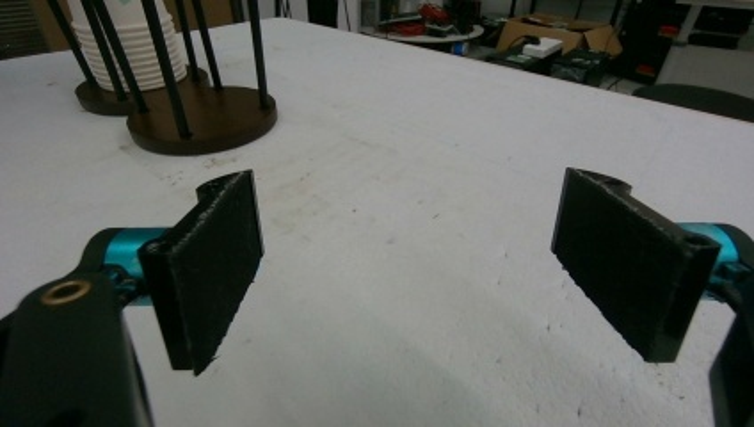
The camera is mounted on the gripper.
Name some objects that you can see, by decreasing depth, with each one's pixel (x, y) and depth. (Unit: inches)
1. cardboard box: [571, 32], 67.6 in
2. black chair: [724, 104], 35.6 in
3. white paper cup stack: [128, 18], 11.7 in

